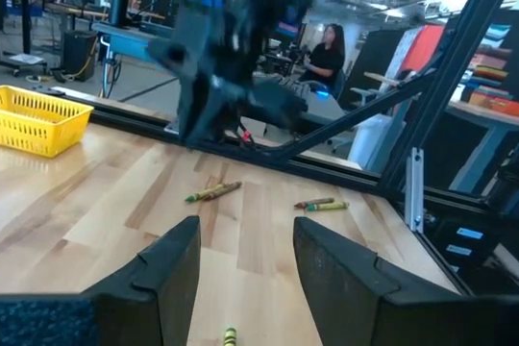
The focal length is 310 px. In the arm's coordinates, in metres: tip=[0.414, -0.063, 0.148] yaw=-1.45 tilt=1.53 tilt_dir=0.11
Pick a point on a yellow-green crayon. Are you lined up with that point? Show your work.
Yellow-green crayon: pixel (231, 332)
Where the gripper would land, going straight down: below the image
Gap right in the image: about 0.035 m
Gap up in the image: about 0.084 m
Image right, in the arm's axes = (cos(yaw), sin(yaw)) = (cos(-1.45), sin(-1.45)) = (0.121, -0.993)
Image up, in the arm's axes = (-sin(yaw), cos(yaw)) = (0.993, 0.121)
Move = gap right * image right + gap up * image up = 0.035 * (0.121, -0.993) + 0.084 * (0.993, 0.121) = (0.088, -0.025) m
New position = tip + move = (0.414, -0.063) + (0.088, -0.025) = (0.502, -0.088) m
Distance to move = sqrt(0.088^2 + (-0.025)^2) = 0.091 m
Lined up (within 0.02 m)? 0.091 >= 0.02, so no
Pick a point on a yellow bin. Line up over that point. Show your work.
Yellow bin: pixel (26, 120)
Where the gripper would land, going straight down: below the image
Gap right in the image: about -0.249 m
Gap up in the image: about 0.308 m
Image right, in the arm's axes = (cos(yaw), sin(yaw)) = (cos(-1.45), sin(-1.45)) = (0.121, -0.993)
Image up, in the arm's axes = (-sin(yaw), cos(yaw)) = (0.993, 0.121)
Move = gap right * image right + gap up * image up = -0.249 * (0.121, -0.993) + 0.308 * (0.993, 0.121) = (0.276, 0.285) m
New position = tip + move = (0.414, -0.063) + (0.276, 0.285) = (0.690, 0.222) m
Distance to move = sqrt(0.276^2 + 0.285^2) = 0.397 m
Lined up before moving (within 0.02 m)? 0.397 >= 0.02, so no
